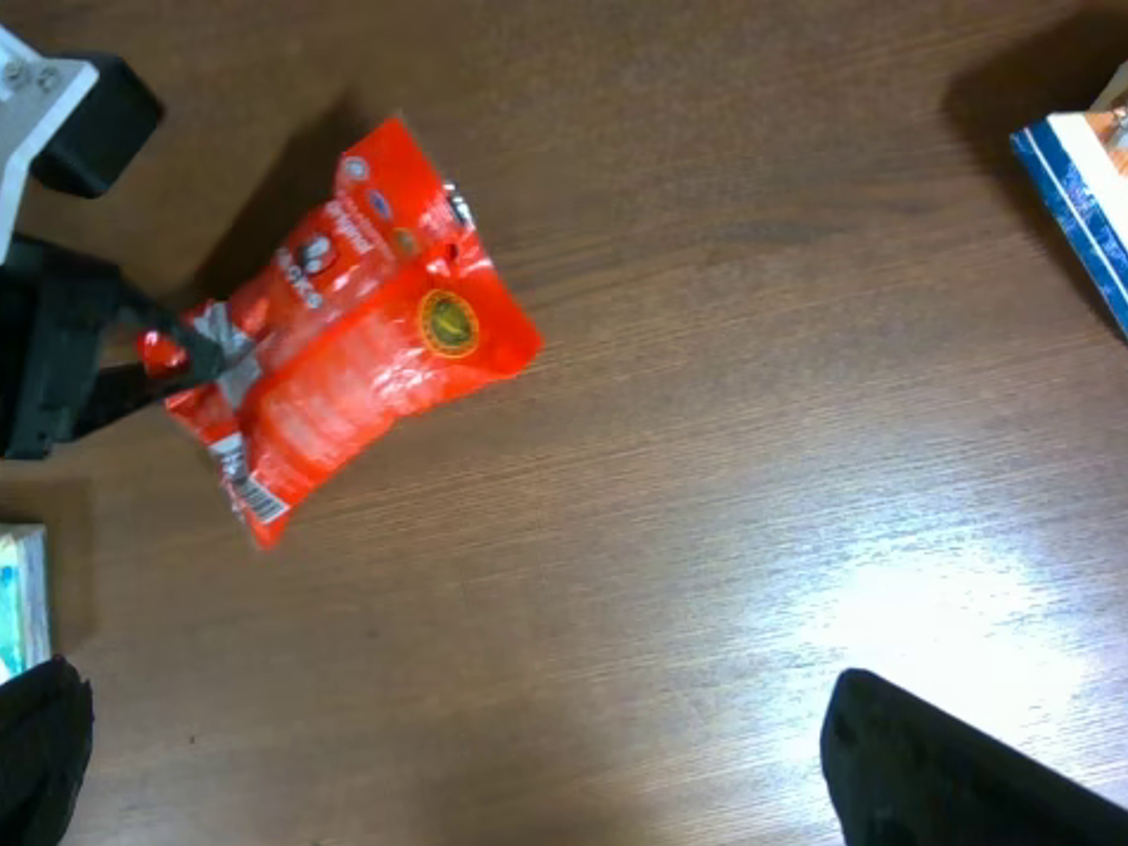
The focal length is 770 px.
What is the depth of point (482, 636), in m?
0.367
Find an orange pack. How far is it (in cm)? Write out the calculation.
Position in the image: (377, 323)
Edges: (190, 428), (474, 231)
Size in pixels = √((474 - 190)² + (428 - 231)²) = 346 px
Real size ≈ 14.9 cm
Depth = focal length × real size / size in pixels = 770 × 14.9 / 346 = 33.2 cm
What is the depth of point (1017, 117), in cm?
32.9
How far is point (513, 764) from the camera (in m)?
0.374
